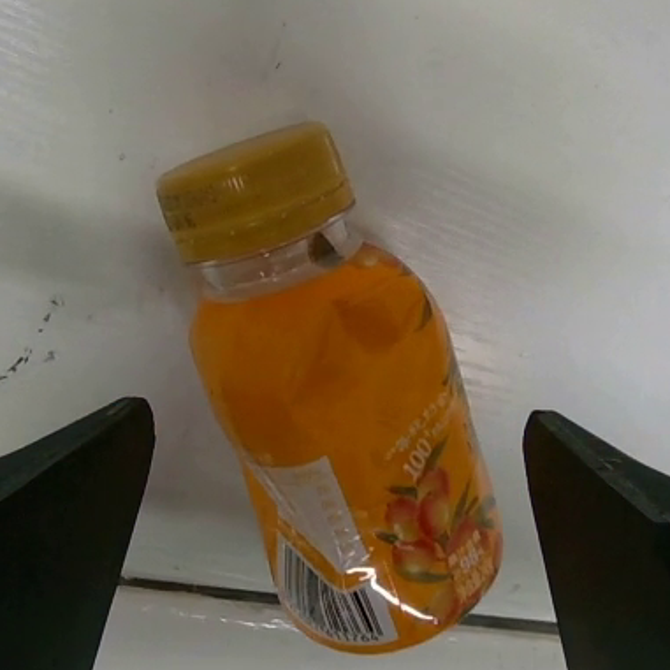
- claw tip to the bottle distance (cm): 2
